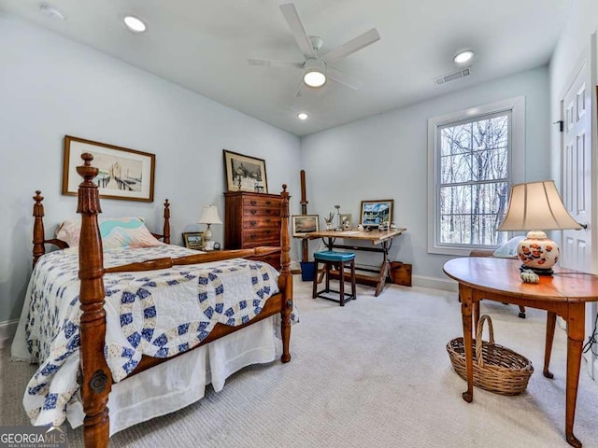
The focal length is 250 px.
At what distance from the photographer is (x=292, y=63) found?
2424mm

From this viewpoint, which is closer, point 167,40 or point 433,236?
point 167,40

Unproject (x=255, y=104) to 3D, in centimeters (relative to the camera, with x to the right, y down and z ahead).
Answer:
(-67, -185, 393)

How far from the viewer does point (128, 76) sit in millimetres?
2967

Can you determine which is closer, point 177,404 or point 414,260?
point 177,404

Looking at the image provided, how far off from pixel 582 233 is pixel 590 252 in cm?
26

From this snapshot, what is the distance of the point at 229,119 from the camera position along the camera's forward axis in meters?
4.04

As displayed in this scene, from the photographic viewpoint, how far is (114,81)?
9.38ft

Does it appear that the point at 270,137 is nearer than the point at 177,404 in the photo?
No

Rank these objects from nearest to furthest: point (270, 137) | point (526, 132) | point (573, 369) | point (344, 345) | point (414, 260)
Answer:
1. point (573, 369)
2. point (344, 345)
3. point (526, 132)
4. point (414, 260)
5. point (270, 137)

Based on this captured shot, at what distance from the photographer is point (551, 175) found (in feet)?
9.50

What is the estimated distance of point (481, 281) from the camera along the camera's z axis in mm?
1335

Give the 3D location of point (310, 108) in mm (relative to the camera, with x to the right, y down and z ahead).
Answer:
(188, -1855, 4090)

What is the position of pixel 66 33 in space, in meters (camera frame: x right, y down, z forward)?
(-2.27, -1.87, 2.49)

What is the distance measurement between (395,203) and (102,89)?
412 centimetres

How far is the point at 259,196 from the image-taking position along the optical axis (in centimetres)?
395

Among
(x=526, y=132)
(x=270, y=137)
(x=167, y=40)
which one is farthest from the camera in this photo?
(x=270, y=137)

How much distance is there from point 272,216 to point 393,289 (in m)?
2.17

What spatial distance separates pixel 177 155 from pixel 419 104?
3.63 m

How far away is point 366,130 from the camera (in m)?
4.46

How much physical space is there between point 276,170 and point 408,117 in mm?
2412

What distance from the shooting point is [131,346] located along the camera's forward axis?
110cm

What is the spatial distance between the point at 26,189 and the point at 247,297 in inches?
95.1
